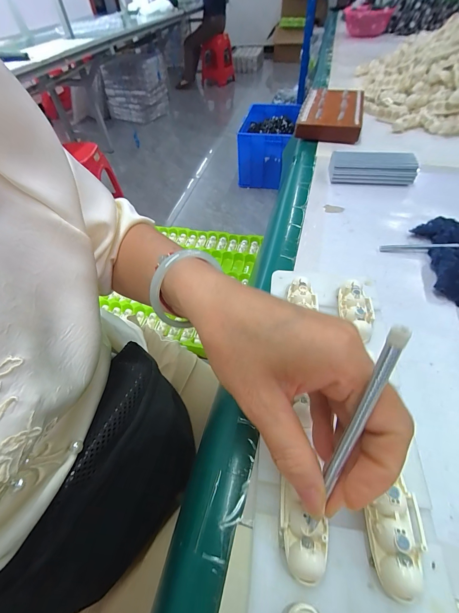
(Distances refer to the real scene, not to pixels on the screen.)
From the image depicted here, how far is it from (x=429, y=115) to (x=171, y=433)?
2.408ft

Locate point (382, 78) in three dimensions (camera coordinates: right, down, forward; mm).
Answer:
(367, -544, 672)

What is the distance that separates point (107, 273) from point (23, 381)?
117 millimetres

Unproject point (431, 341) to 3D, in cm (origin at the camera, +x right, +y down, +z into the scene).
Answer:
(18.1, 3.1, 25.3)

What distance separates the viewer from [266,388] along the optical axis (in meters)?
0.129

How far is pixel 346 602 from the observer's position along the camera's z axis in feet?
0.450

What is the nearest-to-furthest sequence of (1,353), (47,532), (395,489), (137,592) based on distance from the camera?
1. (395,489)
2. (1,353)
3. (47,532)
4. (137,592)

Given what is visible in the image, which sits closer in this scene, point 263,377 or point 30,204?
point 263,377

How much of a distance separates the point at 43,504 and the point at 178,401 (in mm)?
169

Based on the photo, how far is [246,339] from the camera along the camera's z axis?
130mm

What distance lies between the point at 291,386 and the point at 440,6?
1948 mm

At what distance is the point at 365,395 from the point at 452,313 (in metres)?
0.225

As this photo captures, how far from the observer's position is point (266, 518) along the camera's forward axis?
159 millimetres

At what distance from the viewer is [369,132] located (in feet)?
1.906

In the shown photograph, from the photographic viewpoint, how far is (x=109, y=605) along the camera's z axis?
26.1 centimetres

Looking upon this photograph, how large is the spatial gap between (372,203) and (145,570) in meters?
0.502

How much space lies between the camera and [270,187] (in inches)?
83.06

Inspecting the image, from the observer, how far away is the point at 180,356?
42.1 cm

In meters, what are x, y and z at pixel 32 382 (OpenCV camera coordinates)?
(-0.130, 0.050, 0.185)

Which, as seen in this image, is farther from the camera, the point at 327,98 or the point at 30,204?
the point at 327,98

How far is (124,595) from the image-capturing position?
0.265m

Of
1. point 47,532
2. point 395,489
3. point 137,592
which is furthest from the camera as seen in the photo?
point 137,592

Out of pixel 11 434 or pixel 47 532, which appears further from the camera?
pixel 47 532
